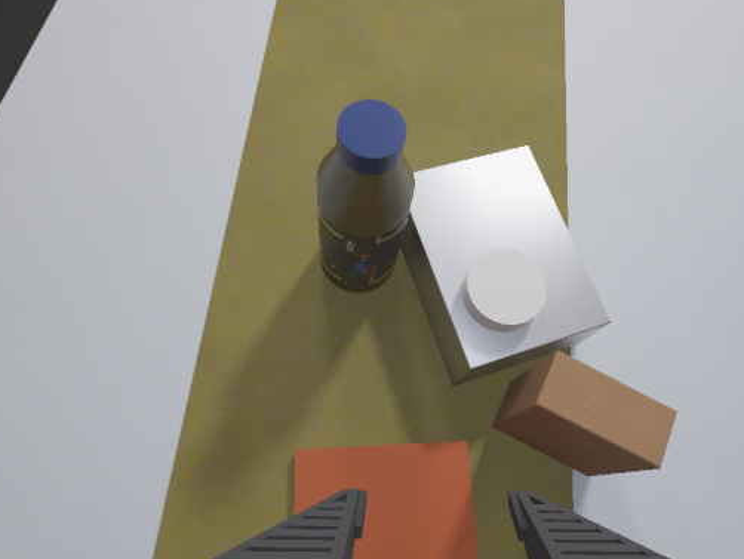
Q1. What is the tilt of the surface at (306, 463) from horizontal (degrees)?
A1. 0

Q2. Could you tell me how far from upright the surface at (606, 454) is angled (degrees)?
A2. 0

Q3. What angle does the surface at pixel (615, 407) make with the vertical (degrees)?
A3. 90

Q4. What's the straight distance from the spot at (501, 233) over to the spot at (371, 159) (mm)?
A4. 121

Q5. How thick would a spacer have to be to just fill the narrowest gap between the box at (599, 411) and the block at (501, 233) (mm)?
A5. 9

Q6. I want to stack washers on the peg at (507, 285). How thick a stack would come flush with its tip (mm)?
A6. 14

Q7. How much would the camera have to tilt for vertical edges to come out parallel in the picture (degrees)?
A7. 68

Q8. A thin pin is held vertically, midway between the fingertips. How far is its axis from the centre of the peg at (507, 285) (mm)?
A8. 125

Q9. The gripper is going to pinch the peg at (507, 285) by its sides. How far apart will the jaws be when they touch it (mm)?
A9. 45

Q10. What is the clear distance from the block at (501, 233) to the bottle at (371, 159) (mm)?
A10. 5

